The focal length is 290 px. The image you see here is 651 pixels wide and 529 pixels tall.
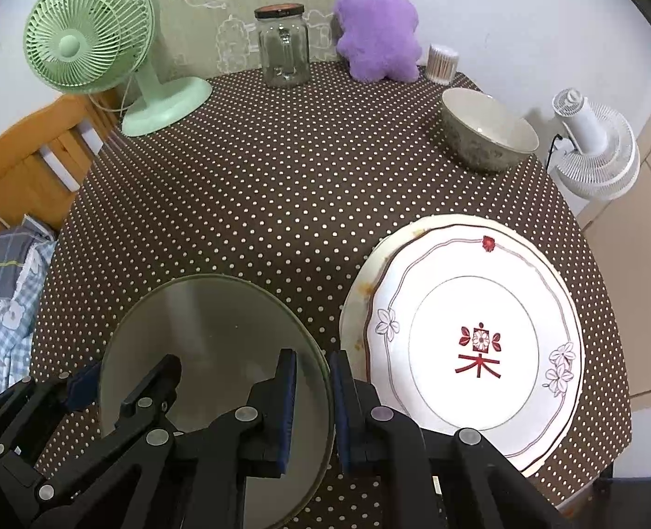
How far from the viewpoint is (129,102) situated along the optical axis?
0.408m

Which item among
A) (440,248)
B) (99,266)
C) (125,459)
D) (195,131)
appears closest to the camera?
(125,459)

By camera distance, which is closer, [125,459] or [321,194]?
[125,459]

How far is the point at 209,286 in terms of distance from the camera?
13.4 cm

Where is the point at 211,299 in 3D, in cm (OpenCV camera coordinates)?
(-5.7, 1.7, 13.5)

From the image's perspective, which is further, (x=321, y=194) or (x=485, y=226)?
(x=321, y=194)

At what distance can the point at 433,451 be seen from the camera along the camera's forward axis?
0.064 metres

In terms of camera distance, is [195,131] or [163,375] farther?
[195,131]

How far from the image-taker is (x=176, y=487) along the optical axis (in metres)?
0.054

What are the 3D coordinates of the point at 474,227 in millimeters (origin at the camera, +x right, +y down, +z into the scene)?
(112, -30, 194)

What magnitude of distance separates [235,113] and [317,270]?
0.930 feet

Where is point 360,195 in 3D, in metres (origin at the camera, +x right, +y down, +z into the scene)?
(0.035, -0.068, 0.274)

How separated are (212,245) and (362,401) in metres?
0.209

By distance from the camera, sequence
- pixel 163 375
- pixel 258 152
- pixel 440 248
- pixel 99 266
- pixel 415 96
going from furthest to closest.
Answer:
pixel 415 96
pixel 258 152
pixel 99 266
pixel 440 248
pixel 163 375

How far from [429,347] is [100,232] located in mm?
360

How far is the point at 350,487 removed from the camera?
154 mm

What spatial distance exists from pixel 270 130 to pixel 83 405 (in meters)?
0.344

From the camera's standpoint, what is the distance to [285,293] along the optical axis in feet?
0.739

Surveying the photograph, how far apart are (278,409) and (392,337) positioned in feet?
0.325

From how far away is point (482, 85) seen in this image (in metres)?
0.505

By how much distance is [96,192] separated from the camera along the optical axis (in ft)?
0.973

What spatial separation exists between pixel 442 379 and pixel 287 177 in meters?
0.237

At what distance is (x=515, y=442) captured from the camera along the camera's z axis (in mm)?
128
